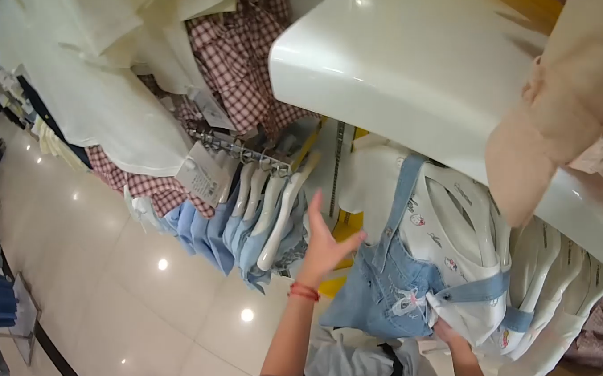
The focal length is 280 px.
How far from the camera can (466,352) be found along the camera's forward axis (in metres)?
0.36

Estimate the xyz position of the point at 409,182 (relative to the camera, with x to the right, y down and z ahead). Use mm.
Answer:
(152, -11, 367)

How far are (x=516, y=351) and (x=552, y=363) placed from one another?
0.09 m

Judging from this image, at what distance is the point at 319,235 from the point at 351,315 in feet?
1.17

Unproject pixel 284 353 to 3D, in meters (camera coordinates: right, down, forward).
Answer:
(-0.030, 0.242, 0.351)

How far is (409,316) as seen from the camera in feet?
1.47

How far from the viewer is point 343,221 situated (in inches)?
50.49

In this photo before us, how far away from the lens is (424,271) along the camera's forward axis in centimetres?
40.7

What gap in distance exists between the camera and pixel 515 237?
0.30 metres

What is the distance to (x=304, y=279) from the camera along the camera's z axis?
39.4 centimetres

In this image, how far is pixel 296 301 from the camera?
389 millimetres

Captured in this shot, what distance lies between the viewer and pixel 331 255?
0.40 meters

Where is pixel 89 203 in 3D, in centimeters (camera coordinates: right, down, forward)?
(-175.9, 4.0, 177.7)

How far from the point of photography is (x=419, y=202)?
0.37 metres
